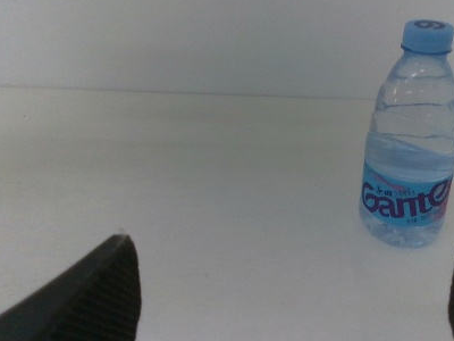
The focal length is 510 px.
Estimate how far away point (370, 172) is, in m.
0.38
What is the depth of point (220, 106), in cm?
61.5
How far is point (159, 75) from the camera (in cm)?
63.8
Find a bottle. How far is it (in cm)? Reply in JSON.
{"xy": [411, 143], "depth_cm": 35.3}
